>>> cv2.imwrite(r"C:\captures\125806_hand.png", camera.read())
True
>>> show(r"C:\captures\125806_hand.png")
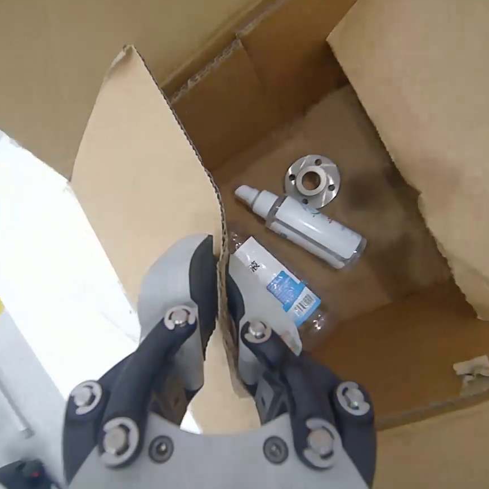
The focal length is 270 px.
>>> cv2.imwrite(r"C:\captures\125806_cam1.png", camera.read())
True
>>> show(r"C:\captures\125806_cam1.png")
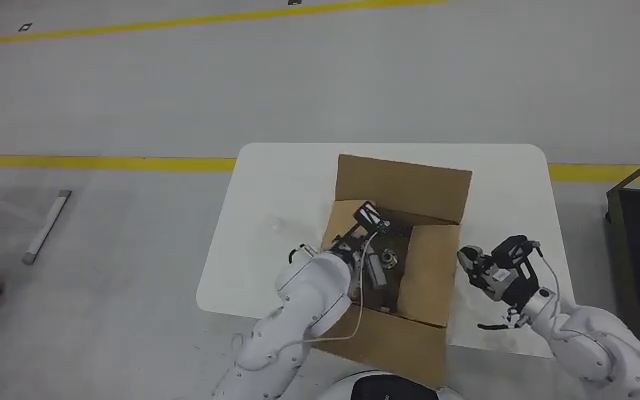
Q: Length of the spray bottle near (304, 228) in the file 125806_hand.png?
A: approximately 13.9cm
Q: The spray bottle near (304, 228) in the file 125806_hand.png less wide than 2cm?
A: nope
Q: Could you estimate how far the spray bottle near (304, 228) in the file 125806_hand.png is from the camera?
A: approximately 26.6cm
